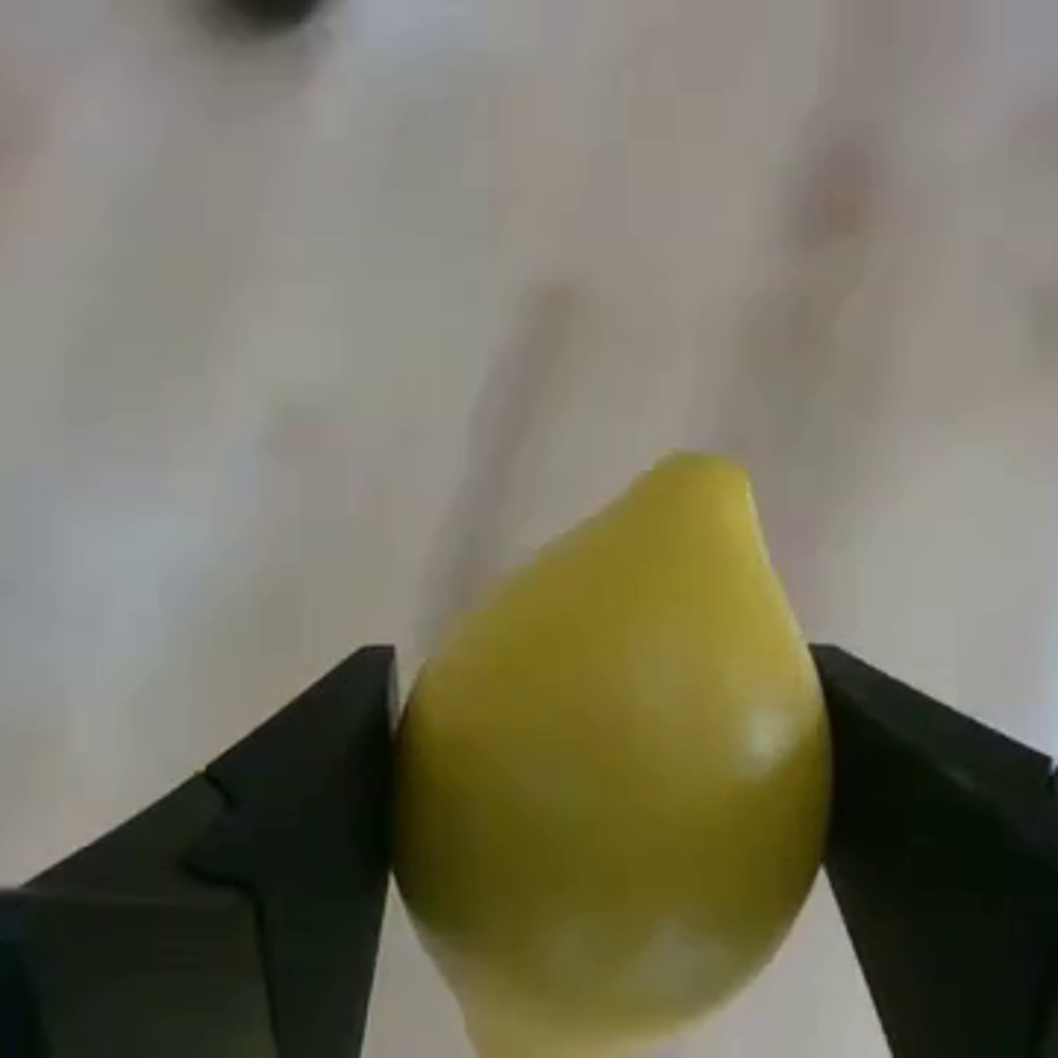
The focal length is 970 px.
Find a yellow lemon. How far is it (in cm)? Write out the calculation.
Pixel: (615, 721)
Edge pixels: (397, 843), (818, 693)
Apparent size = √((818 - 397)² + (843 - 693)²) = 447 px
Physical size ≈ 4.3 cm
Depth = focal length · physical size / apparent size = 970 · 4.3 / 447 = 9.3 cm
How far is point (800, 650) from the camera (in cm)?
9.5
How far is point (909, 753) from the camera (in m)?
0.083
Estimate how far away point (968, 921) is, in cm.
7.4
